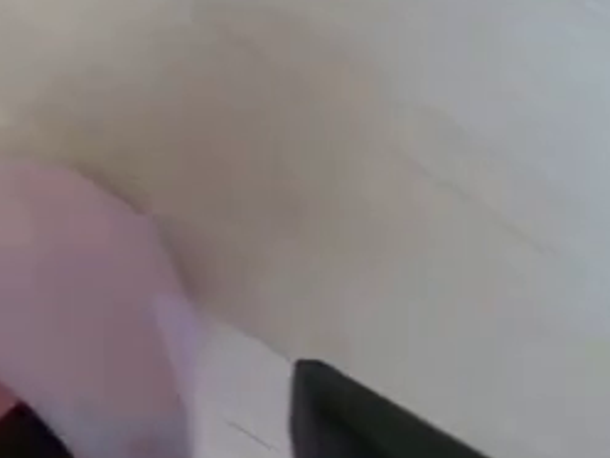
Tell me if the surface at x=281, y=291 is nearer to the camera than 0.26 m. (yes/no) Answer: Yes.
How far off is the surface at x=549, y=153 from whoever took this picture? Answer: Around 0.150 m.
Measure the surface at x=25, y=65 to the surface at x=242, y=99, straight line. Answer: Around 0.041 m.
